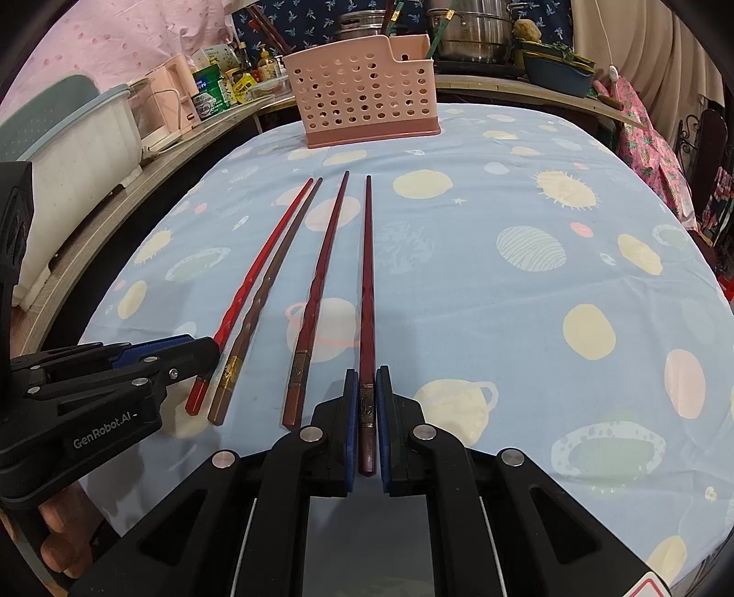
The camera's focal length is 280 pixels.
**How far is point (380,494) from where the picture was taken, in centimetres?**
9.6 centimetres.

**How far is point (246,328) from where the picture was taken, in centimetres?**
15.9 centimetres.

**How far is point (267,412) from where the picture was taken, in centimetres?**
12.7 centimetres.

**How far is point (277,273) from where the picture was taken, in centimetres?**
18.7 centimetres.

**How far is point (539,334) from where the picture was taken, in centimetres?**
12.6 centimetres.

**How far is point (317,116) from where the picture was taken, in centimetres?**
31.0 centimetres.

